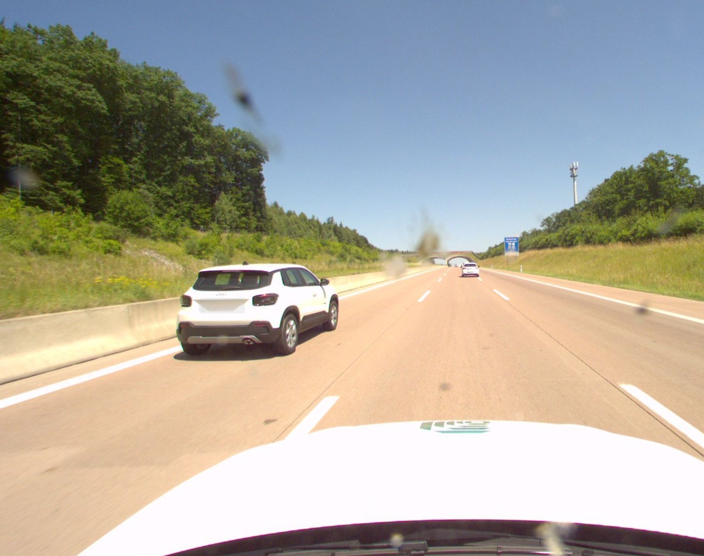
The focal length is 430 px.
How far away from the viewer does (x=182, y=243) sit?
68651 mm

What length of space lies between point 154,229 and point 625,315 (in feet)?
212

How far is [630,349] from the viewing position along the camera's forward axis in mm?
6413

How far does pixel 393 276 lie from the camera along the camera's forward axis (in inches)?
1669

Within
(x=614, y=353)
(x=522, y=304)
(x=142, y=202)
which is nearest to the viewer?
(x=614, y=353)

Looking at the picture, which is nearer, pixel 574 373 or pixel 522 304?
pixel 574 373

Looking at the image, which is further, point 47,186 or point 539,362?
point 47,186

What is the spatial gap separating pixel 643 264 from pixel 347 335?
23422mm

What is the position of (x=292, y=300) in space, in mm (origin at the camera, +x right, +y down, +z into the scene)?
(-914, 378, 7988)

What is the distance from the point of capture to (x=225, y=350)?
228 inches

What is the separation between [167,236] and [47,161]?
15.8 m

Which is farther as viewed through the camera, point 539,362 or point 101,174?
point 101,174

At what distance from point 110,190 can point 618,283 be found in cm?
7128

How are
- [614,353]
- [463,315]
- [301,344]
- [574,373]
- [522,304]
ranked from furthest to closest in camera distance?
[522,304] → [463,315] → [301,344] → [614,353] → [574,373]

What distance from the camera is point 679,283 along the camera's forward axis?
18952mm

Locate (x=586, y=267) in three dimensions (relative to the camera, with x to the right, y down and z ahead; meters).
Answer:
(22.54, -0.84, 37.47)

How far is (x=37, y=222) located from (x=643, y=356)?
51.4 m

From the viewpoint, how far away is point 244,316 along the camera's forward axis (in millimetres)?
6327

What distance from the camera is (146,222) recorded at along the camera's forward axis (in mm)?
62330

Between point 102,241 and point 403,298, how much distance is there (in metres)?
41.7

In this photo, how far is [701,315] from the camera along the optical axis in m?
9.56

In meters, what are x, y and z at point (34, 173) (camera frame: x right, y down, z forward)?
(-39.53, -13.66, 66.25)

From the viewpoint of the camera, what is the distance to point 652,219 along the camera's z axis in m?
40.4
